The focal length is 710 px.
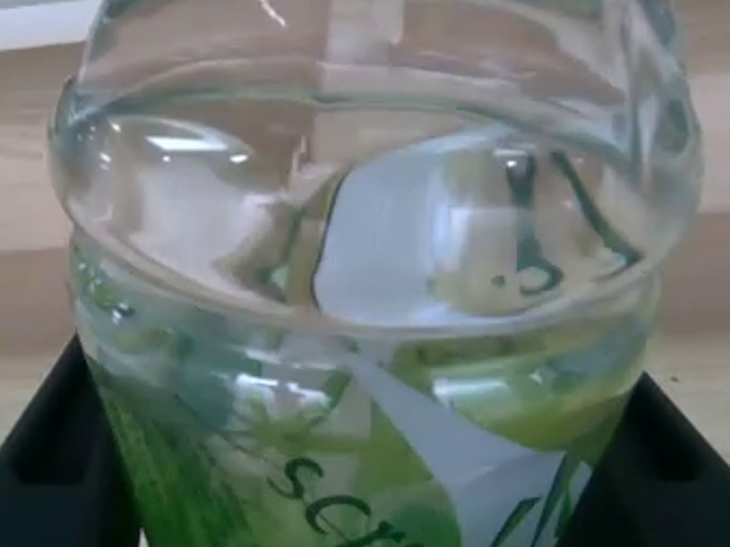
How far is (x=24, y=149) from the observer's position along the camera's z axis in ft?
1.555

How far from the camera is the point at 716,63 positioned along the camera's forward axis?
1.441 feet

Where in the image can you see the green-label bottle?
(373, 343)

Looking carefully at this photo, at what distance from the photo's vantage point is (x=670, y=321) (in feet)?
1.282

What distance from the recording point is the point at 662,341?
0.378 metres

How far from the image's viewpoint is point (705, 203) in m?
0.485

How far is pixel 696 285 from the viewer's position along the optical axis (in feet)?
1.375

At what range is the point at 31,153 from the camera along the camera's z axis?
1.561 ft
